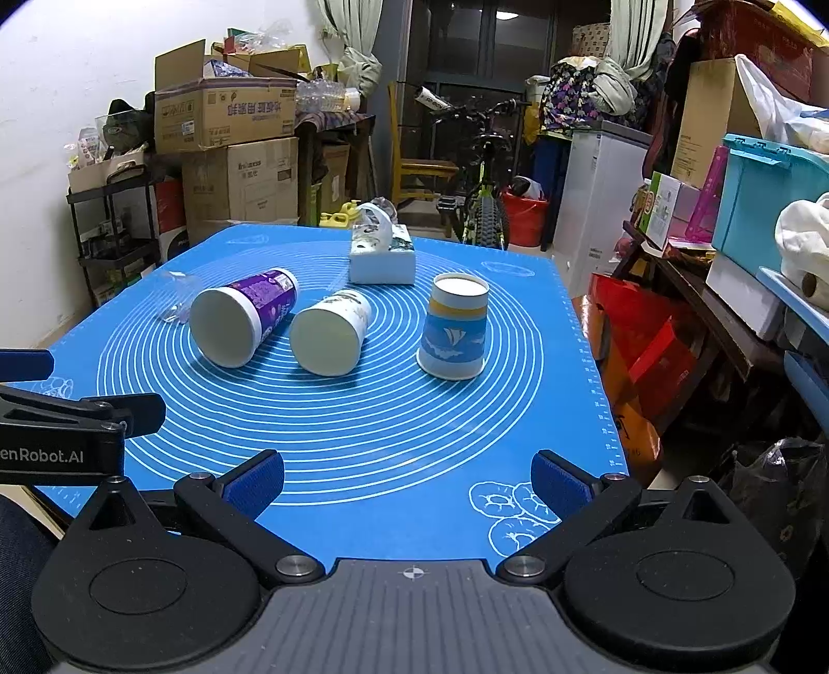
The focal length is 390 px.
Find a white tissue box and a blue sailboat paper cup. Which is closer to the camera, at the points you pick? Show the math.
White tissue box: pixel (372, 263), depth ≈ 50.3 cm
Blue sailboat paper cup: pixel (453, 340), depth ≈ 34.5 cm
Compare the depths: 34.5 < 50.3
Closer to the camera: blue sailboat paper cup
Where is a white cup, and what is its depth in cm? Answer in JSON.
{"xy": [329, 331], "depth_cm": 33.0}
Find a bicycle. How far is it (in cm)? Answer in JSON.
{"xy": [479, 221], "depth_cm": 89.9}
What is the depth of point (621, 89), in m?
1.329
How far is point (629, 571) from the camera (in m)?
0.049
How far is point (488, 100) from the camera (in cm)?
249.8
